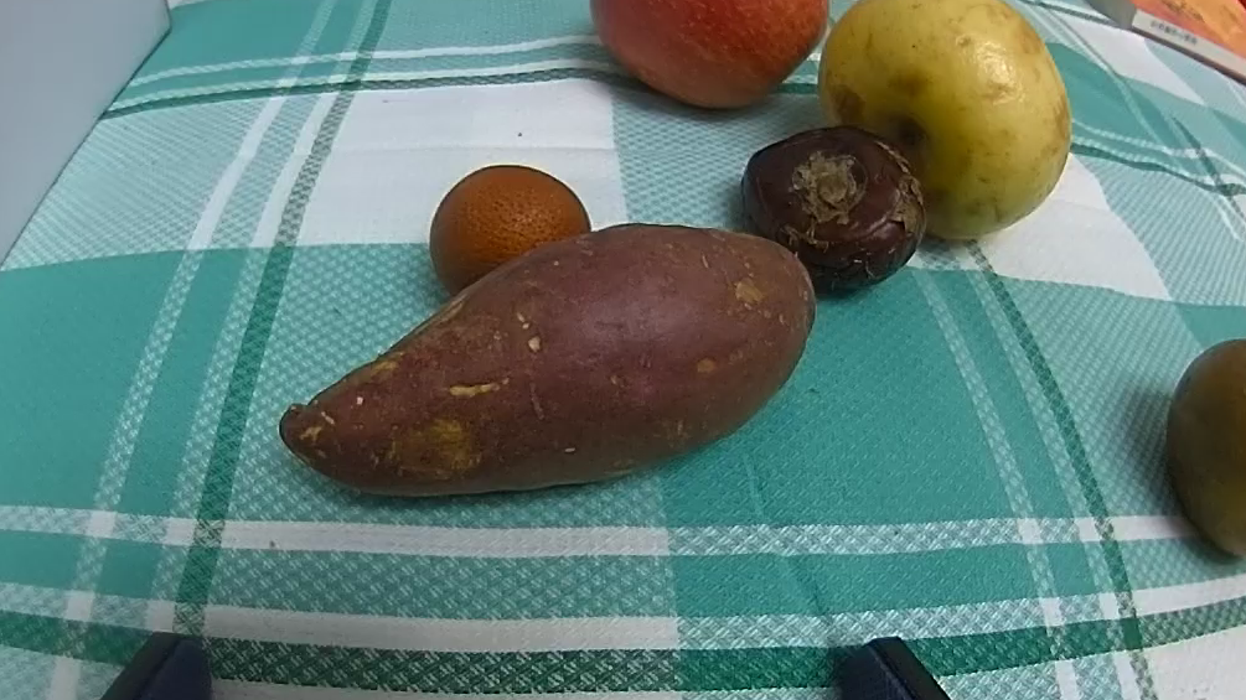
Q1. If the small orange at (499, 213) were nudged slightly to the right from the camera's view, would the small orange at (499, 213) and the yellow apple end up further apart or closer together?
[A] further apart
[B] closer together
A1. B

Q2. When the small orange at (499, 213) and the yellow apple are slid together sideways, which edge of the yellow apple makes contact, left or right?
[A] left
[B] right
A2. A

Q3. If the photo were read like a map with north at the top, which of the small orange at (499, 213) or the yellow apple would be further north?
[A] the yellow apple
[B] the small orange
A3. A

